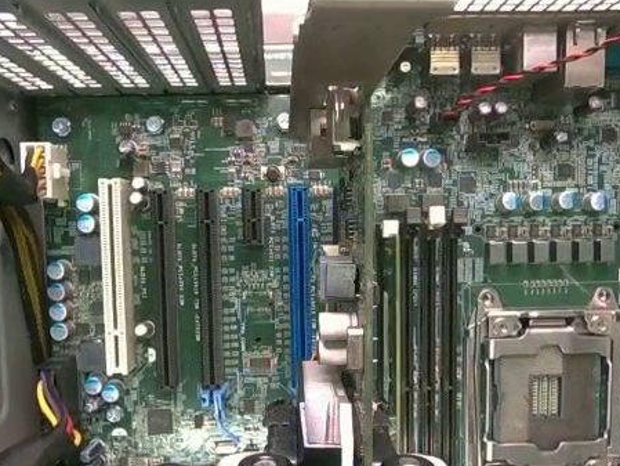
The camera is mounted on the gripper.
which one closer to camera, the gpu located at (327,426) or the bare CPU socket located at (544,389)?
gpu
Need depth of the point at (417,403) from the camera. I need it in cm. Number only.
25.1
I'd like the distance from the camera to the point at (383,317). I need it in cm. Number only.
24.7
Could you work out the distance between the bare CPU socket located at (544,389) and the gpu located at (327,426) (cm)? Number only.
17.4
Does the gap between the lens and the point at (68,306) exceed 17 centimetres? Return a boolean.
true
So how far away from us is the point at (308,244) in this picture (cm)? Number only.
24.6
What depth does the camera see the point at (281,369) at (cm)? Number only.
24.8
Tell me if the point at (209,314) is beyond 12 centimetres from the camera. Return a boolean.
true
